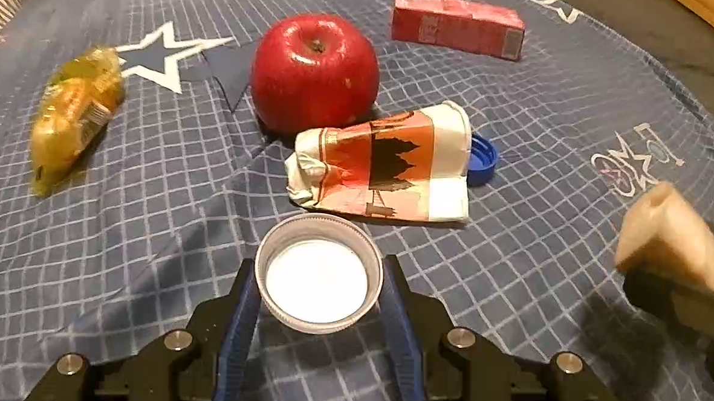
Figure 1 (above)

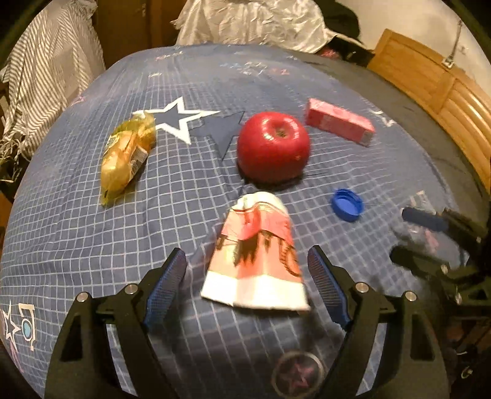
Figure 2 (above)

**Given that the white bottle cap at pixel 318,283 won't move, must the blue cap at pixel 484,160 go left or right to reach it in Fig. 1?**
Left.

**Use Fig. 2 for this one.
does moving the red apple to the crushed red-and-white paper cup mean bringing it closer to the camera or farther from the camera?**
Closer.

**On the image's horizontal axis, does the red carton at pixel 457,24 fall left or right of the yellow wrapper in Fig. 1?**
Right.

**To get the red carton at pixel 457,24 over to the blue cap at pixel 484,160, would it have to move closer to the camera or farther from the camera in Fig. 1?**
Closer.

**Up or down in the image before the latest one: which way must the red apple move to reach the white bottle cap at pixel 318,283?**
Down.

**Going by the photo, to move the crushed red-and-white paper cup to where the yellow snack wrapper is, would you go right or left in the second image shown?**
Left.

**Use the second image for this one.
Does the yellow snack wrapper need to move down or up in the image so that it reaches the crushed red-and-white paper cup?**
Down.

